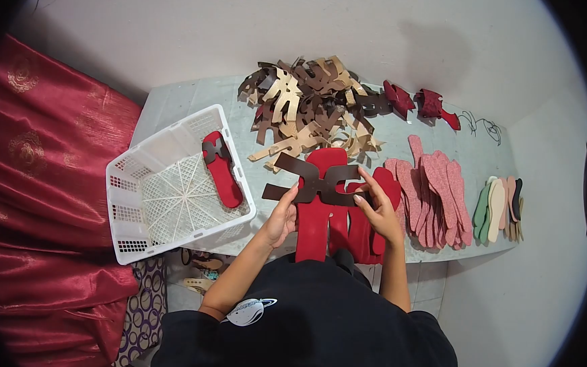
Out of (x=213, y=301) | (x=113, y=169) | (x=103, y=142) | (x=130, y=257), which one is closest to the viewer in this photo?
(x=213, y=301)

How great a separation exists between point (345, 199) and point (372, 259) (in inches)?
12.32

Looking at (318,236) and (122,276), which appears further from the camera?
(122,276)

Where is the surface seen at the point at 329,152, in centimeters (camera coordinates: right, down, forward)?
(6.1, -5.2, 34.6)

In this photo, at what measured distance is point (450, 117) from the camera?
698 millimetres

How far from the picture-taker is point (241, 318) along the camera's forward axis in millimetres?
198

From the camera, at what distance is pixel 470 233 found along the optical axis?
54.2 centimetres

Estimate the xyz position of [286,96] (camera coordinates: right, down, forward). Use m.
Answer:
(-0.020, -0.273, 0.612)

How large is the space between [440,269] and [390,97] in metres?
1.357

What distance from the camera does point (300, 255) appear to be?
373 mm

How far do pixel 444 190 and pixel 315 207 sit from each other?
18.46 inches

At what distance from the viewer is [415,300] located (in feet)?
3.860

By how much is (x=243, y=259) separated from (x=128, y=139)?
81.5 centimetres

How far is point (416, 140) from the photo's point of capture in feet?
2.224

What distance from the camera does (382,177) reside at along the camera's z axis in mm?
540

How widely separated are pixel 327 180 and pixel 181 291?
1.413 metres

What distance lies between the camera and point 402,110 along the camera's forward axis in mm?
668

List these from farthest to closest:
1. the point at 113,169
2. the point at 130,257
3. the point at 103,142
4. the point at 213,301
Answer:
the point at 103,142 → the point at 113,169 → the point at 130,257 → the point at 213,301

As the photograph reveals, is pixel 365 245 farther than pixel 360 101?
No

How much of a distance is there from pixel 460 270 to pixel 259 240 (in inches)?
62.64

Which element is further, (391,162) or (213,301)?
(391,162)

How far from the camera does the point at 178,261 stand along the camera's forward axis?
1257 millimetres

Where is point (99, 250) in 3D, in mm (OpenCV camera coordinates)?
(-1046, 355, 703)
